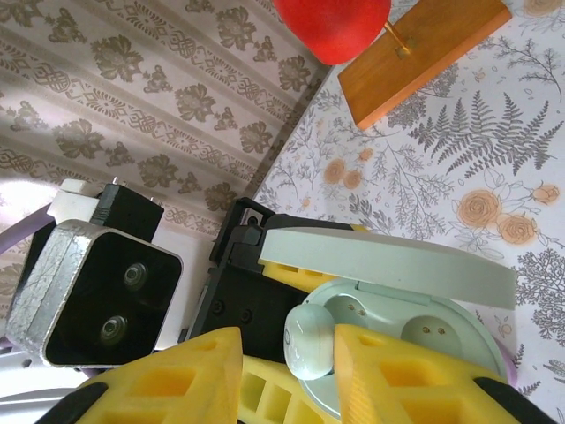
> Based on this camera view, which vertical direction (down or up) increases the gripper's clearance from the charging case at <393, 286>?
down
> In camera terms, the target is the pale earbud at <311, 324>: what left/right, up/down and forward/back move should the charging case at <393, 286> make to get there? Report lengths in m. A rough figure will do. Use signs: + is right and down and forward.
(-0.01, 0.02, 0.03)
